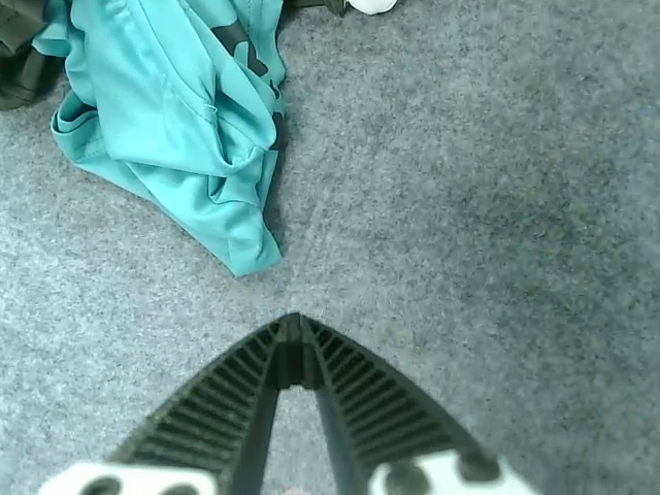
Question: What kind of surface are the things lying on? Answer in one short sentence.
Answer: They are on a speckled grey surface that looks like carpet or felt.

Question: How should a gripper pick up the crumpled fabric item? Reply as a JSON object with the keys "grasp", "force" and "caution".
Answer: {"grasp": "pinch a raised fold near the middle of the fabric", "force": "gentle but firm enough that the cloth does not slip", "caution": "lift slowly in case it is tangled with the items next to it"}

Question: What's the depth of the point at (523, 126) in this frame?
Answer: 10.4 in

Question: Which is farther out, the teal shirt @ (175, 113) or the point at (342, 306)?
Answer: The point at (342, 306)

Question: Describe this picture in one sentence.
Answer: A black ribbed gripper with white parts points toward a crumpled teal garment with a dark print, with bits of dark olive-brown material and something white at the top edge.

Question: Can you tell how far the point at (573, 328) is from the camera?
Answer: 10.5 in

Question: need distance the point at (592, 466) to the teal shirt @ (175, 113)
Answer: 11.8 in

